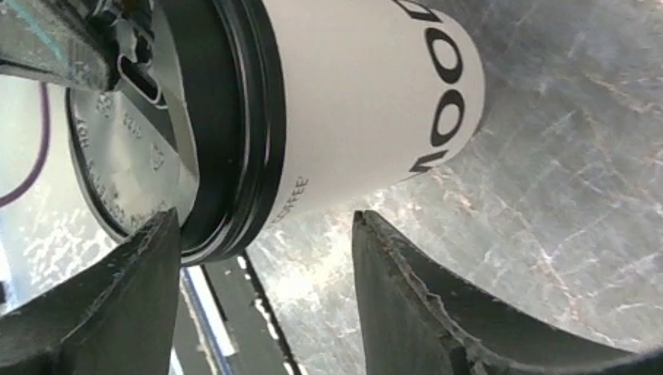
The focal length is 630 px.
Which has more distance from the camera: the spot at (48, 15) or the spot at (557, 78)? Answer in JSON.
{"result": "spot at (557, 78)"}
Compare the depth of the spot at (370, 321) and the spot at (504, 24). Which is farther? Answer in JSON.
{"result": "spot at (504, 24)"}
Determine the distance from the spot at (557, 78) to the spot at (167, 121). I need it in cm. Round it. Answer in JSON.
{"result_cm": 12}
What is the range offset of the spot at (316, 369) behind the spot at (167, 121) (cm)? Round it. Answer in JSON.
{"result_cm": 17}
